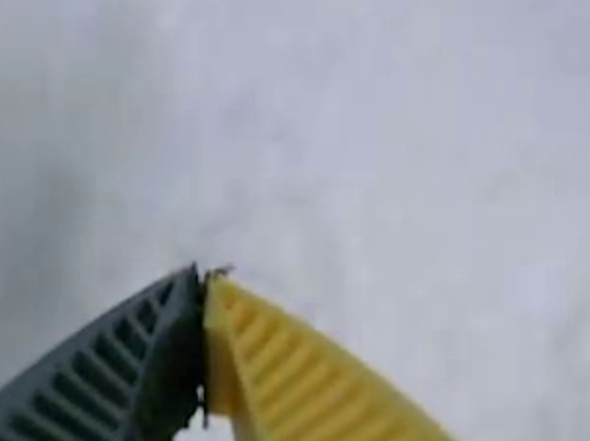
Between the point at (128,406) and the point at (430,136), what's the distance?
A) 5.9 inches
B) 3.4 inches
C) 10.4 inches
B)
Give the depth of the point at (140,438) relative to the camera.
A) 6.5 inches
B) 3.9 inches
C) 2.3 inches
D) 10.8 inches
B)
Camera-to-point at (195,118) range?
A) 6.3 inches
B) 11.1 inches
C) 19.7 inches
A)
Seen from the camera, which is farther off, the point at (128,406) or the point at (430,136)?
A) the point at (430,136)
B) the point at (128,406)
A)
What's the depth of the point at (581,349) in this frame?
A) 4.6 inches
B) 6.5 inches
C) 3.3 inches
B)
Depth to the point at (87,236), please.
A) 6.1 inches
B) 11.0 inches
A)
